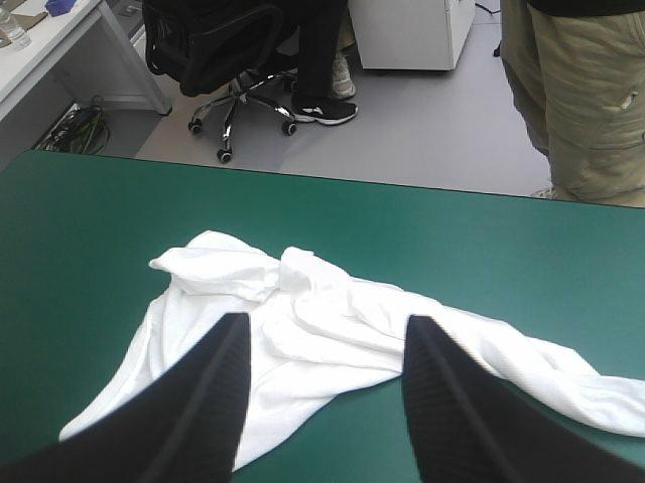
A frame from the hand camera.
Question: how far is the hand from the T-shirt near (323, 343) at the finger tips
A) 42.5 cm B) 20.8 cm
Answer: A

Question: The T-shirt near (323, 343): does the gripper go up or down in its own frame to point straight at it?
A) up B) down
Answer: B

